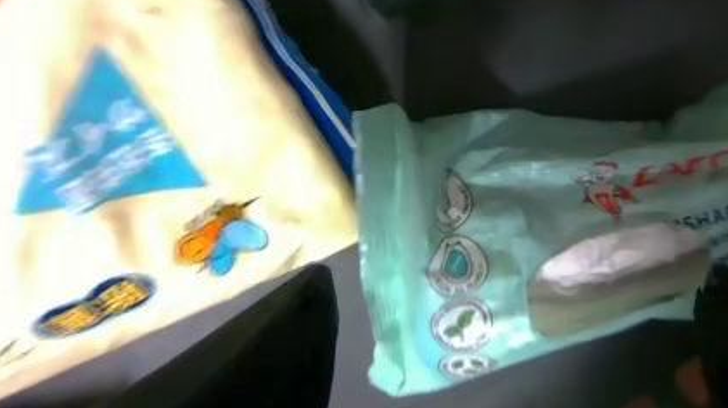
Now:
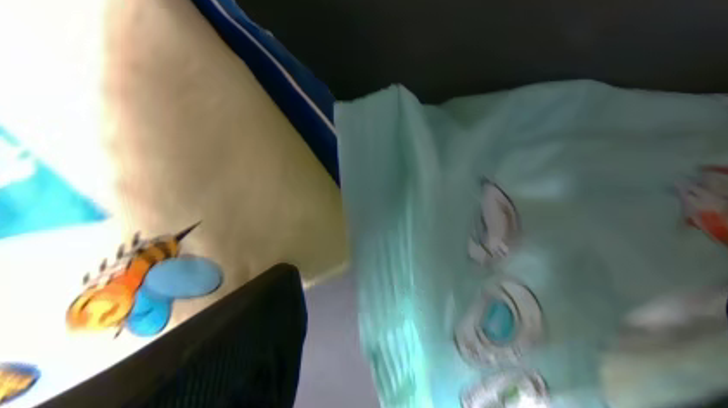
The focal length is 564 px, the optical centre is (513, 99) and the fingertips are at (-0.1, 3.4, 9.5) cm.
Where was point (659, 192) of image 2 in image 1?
[568, 181]
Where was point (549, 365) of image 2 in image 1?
[491, 297]
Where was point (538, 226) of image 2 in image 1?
[484, 202]
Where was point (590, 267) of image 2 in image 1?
[520, 229]
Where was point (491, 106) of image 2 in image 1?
[456, 124]
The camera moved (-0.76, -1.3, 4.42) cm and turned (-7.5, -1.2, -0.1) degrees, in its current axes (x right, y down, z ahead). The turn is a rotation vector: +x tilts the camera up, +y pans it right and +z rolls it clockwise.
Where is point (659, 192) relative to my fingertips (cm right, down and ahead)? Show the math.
Same point in image 1: (568, 181)
Lens distortion: small
With the camera's turn undone = (568, 181) rotated by (7.5, 1.2, 0.1) degrees = (579, 107)
Shift in y = 107 − 192 = -85 px
Pixels from centre = 107 − 99 = 8 px
Depth = (focal length × move down − pixels from centre × move ahead) ÷ shift = (564 × (-1.3) − 8 × 4.42) ÷ (-85) = (-733.2 − 35.36) ÷ (-85) = -768.56 ÷ (-85) = 9.0 cm
Right of the camera = (x − centre x) × depth ÷ focal length = (659 − 513) × 9.0 ÷ 564 = 2.3 cm
Down from the camera = (y − centre y) × depth ÷ focal length = (192 − 99) × 9.0 ÷ 564 = 1.5 cm
Offset = (right, down, depth) − fingertips = (2.3, 1.5, 9.0) − (-0.1, 3.4, 9.5) = (2.4, -1.9, -0.5) cm
Would closing now pinch that exact spot? no
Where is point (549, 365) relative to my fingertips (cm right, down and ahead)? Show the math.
Same point in image 1: (491, 297)
Lens distortion: small
With the camera's turn undone = (491, 297) rotated by (7.5, 1.2, 0.1) degrees = (503, 217)
Shift in y = 217 − 365 = -148 px
Pixels from centre = 217 − 99 = 118 px
Depth = (focal length × move down − pixels from centre × move ahead) ÷ shift = (564 × (-1.3) − 118 × 4.42) ÷ (-148) = (-733.2 − 521.56) ÷ (-148) = -1254.76 ÷ (-148) = 8.5 cm
Right of the camera = (x − centre x) × depth ÷ focal length = (549 − 513) × 8.5 ÷ 564 = 0.5 cm
Down from the camera = (y − centre y) × depth ÷ focal length = (365 − 99) × 8.5 ÷ 564 = 4.0 cm
Offset = (right, down, depth) − fingertips = (0.5, 4.0, 8.5) − (-0.1, 3.4, 9.5) = (0.6, 0.6, -1.0) cm
Would closing now pinch that exact spot? yes
